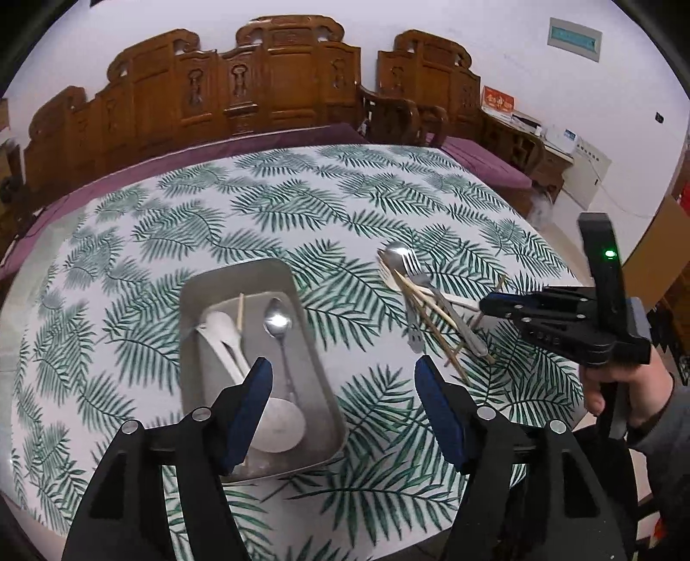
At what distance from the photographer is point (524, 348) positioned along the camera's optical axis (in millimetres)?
286

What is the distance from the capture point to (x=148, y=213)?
0.413 meters

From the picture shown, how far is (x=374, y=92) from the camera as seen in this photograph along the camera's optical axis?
37.24 inches

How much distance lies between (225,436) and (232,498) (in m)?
0.173

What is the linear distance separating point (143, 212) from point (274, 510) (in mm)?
558

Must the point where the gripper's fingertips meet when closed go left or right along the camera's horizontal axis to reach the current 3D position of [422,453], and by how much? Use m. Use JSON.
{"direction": "right", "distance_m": 0.072}

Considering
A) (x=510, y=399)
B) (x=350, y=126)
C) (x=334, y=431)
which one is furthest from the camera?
(x=350, y=126)

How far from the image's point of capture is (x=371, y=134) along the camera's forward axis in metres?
1.011

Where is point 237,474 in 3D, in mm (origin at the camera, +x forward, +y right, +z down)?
(179, -94, 159)

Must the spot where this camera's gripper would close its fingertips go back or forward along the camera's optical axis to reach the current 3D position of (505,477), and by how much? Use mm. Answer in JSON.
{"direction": "back", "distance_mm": 83}

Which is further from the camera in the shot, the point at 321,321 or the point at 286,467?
the point at 321,321

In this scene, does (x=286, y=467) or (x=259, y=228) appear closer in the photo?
(x=286, y=467)

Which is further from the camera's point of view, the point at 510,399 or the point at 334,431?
the point at 510,399

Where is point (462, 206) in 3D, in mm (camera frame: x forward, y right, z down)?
(498, 248, -184)

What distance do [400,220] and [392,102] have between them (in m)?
0.679

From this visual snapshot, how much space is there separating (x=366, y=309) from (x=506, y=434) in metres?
0.249

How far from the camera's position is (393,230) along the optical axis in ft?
1.355

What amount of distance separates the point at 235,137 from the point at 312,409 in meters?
1.256

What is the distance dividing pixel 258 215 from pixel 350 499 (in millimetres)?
417

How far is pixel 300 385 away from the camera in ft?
0.796

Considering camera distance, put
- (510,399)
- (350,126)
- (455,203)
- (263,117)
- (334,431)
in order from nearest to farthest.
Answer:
(334,431)
(510,399)
(455,203)
(263,117)
(350,126)

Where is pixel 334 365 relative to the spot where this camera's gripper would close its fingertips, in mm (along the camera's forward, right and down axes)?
(131, -10, 38)

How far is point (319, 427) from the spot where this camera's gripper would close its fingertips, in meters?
0.126

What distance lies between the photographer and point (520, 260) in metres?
0.406

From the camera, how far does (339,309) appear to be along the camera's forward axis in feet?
0.999

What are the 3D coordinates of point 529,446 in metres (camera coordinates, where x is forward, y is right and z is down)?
(0.060, 0.061, 0.050)

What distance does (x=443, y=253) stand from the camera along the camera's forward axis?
0.390 metres
